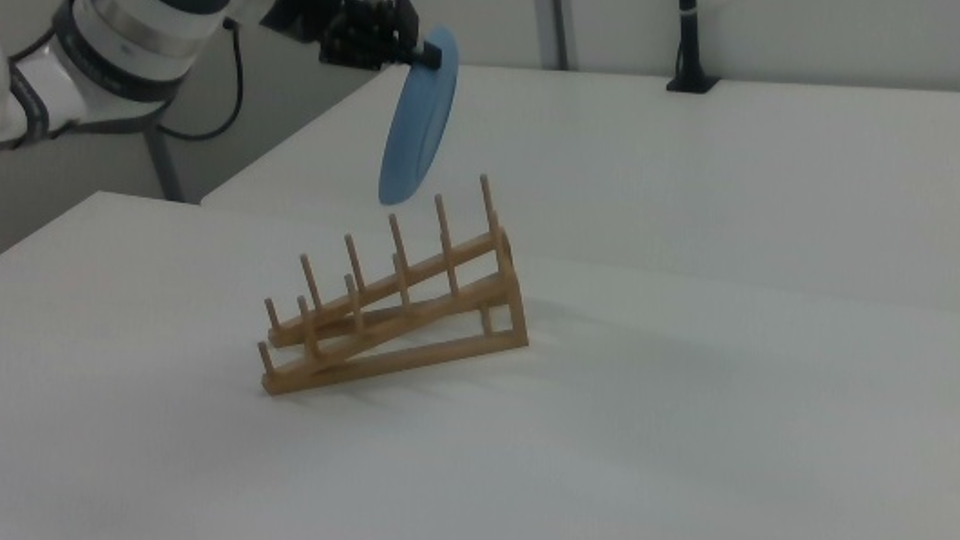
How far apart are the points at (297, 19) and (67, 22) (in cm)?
19.1
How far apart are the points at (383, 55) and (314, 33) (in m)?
0.09
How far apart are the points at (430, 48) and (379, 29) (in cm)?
5.9
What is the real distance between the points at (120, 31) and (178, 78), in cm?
6.6
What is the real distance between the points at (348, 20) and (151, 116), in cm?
20.4
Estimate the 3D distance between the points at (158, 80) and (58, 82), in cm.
7.2
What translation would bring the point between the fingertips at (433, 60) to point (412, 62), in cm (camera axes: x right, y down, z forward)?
-2.0, 0.5, -1.3
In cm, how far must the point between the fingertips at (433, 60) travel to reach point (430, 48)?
2.5
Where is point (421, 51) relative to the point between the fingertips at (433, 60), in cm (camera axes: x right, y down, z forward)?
-1.0, -0.3, -2.7
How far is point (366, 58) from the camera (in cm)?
105.8
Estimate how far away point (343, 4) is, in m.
0.98
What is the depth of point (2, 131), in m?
0.74
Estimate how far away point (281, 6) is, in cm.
95.2
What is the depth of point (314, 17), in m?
0.96
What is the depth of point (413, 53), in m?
1.05
